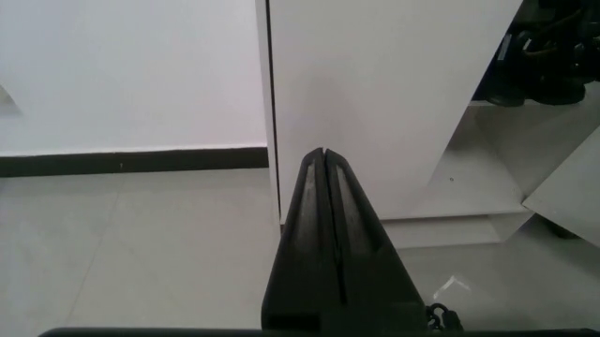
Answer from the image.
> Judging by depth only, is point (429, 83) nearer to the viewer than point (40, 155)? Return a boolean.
True
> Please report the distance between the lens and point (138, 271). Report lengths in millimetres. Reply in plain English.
About 553 millimetres.
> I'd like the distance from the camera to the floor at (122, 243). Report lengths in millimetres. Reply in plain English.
The depth is 584 millimetres.
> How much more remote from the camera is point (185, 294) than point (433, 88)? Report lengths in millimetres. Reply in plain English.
Looks like 223 millimetres.
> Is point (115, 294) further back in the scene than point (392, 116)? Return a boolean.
True
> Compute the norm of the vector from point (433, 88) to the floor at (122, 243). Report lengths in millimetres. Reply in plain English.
Roughly 592 millimetres.
